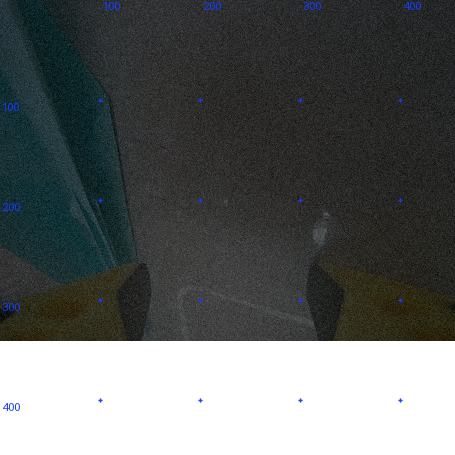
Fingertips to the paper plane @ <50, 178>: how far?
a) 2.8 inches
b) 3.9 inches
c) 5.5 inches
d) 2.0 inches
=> b)
